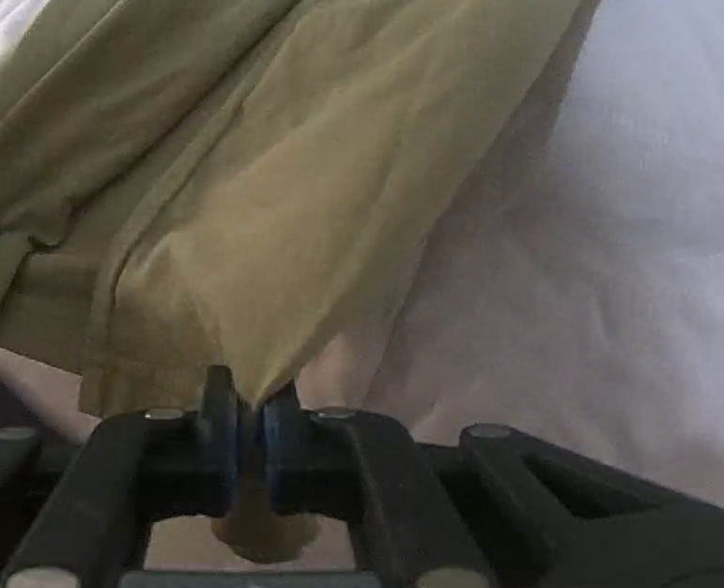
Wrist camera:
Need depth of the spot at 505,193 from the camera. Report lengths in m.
Looks like 0.22 m.

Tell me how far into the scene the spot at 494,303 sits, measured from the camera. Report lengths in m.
Maybe 0.21 m.

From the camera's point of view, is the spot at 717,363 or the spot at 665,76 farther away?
I'd go with the spot at 665,76.

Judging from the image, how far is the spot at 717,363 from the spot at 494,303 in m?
Around 0.07 m.

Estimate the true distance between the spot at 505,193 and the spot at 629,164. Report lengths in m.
Somewhere around 0.04 m.

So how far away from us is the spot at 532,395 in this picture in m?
Roughly 0.20 m from the viewpoint.

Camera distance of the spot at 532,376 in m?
0.20 m, roughly.

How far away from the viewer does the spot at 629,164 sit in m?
Around 0.21 m.

